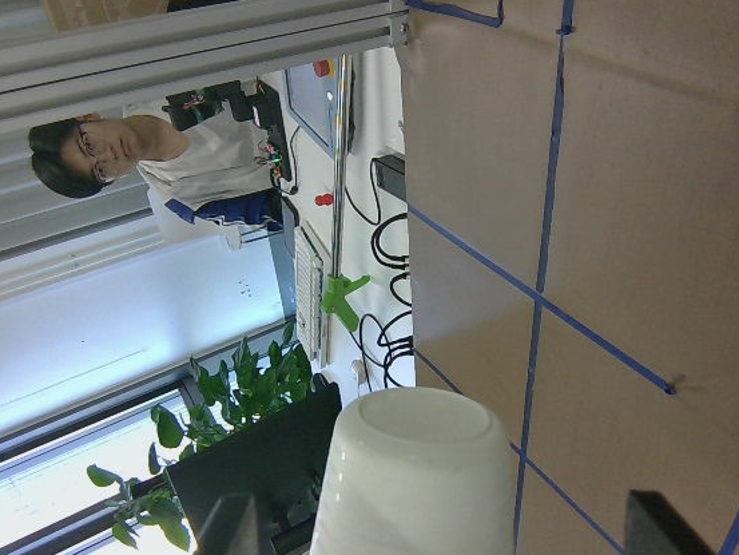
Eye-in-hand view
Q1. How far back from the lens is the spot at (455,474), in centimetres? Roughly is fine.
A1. 18 cm

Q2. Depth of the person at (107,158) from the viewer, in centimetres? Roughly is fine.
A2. 144 cm

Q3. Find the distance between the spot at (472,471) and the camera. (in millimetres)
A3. 186 mm

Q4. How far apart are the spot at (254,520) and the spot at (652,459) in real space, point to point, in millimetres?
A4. 500 mm

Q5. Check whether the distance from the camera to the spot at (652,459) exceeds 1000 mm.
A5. No

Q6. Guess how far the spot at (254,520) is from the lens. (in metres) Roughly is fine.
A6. 0.15 m

